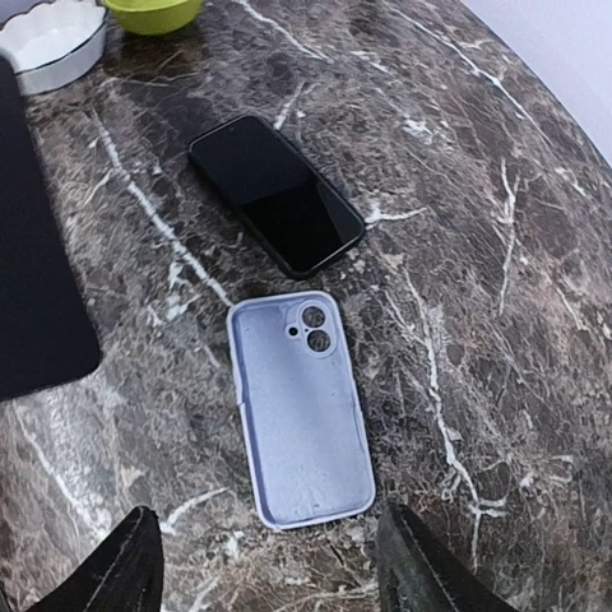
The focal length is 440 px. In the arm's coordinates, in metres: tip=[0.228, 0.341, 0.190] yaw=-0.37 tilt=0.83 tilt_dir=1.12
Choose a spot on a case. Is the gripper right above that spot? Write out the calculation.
Case: at (298, 402)
Going straight down, the gripper lands at: (246, 493)
Offset right in the image ≈ 0.034 m
Offset up in the image ≈ 0.059 m
Image right, in the arm's axes = (cos(yaw), sin(yaw)) = (cos(-0.37), sin(-0.37)) = (0.932, -0.362)
Image up, in the arm's axes = (-sin(yaw), cos(yaw)) = (0.362, 0.932)
Move = offset right * image right + offset up * image up = 0.034 * (0.932, -0.362) + 0.059 * (0.362, 0.932) = (0.053, 0.043) m
Goal = tip + move = (0.228, 0.341) + (0.053, 0.043) = (0.281, 0.384) m
Length of the move = sqrt(0.053^2 + 0.043^2) = 0.068 m
Lined up (within 0.02 m)? 0.068 >= 0.02, so no
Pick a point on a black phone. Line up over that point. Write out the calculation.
Black phone: at (304, 223)
Going straight down, the gripper lands at: (246, 493)
Offset right in the image ≈ 0.040 m
Offset up in the image ≈ 0.188 m
Image right, in the arm's axes = (cos(yaw), sin(yaw)) = (cos(-0.37), sin(-0.37)) = (0.932, -0.362)
Image up, in the arm's axes = (-sin(yaw), cos(yaw)) = (0.362, 0.932)
Move = offset right * image right + offset up * image up = 0.040 * (0.932, -0.362) + 0.188 * (0.362, 0.932) = (0.105, 0.161) m
Goal = tip + move = (0.228, 0.341) + (0.105, 0.161) = (0.333, 0.502) m
Length of the move = sqrt(0.105^2 + 0.161^2) = 0.192 m
Lined up to begin with (within 0.02 m)? 0.192 >= 0.02, so no
